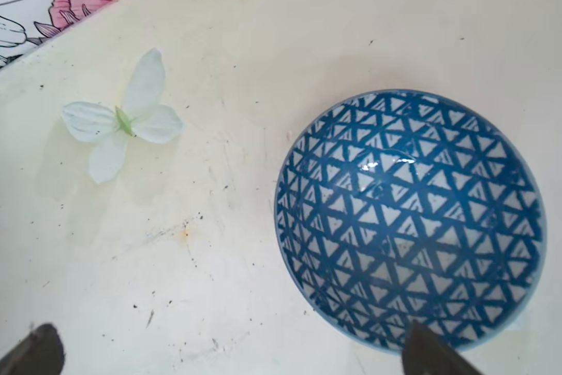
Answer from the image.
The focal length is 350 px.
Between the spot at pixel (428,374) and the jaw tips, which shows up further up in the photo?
The jaw tips are further up in the photo.

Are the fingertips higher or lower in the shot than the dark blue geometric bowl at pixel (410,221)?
In the shot, the fingertips appear lower than the dark blue geometric bowl at pixel (410,221).

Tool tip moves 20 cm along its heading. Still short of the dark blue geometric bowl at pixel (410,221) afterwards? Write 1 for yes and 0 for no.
0

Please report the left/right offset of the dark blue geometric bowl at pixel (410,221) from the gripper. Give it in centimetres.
Approximately 9.6 cm right.

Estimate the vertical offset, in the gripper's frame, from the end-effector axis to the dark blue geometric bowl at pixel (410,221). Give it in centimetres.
Go 3.3 cm down.

